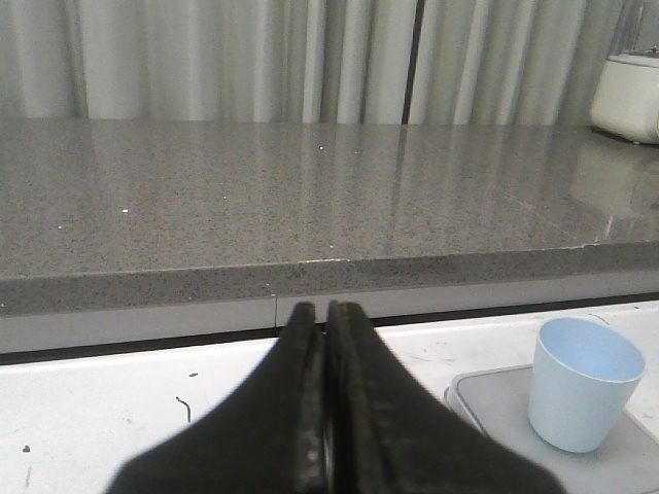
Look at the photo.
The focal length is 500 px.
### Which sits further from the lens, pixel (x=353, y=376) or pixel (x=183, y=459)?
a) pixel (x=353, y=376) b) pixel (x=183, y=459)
a)

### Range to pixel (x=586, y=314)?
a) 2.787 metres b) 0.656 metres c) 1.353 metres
b)

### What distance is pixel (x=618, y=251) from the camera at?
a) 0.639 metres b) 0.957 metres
a)

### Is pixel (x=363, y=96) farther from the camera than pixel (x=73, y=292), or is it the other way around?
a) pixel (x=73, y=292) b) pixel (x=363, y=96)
b)

